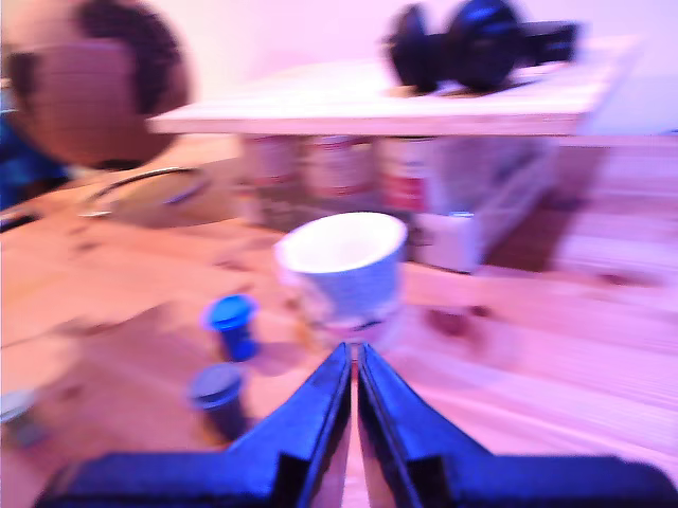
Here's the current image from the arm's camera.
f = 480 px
> Now find how far the mug at (344, 271) is from the point at (520, 139). Tell me briefly.
30.5 cm or so.
> I want to know how far the blue coffee capsule at (232, 324) is from the camera. Tell me briefly.
Approximately 36.0 cm.
> How far into the scene is the mug at (344, 271), counting from the camera? Tell me briefly.
32.6 cm from the camera.
> The point at (465, 176) or the point at (423, 477): which one is farther away from the camera? Tell me briefly.
Farther: the point at (465, 176)
> Please determine how far apart the point at (481, 202) and the blue coffee capsule at (232, 324) are. Answer in a sentence.
That's roughly 26.4 cm.
> Are the camera and the point at (49, 270) separated by more than 30 cm? Reply YES or NO.
YES.
> For this image, determine the depth of the point at (481, 202). Tell me briefly.
Depth: 47.0 cm.
> So how far away from us is the point at (520, 139) in this picture? Tell me briefly.
Roughly 52.2 cm from the viewpoint.
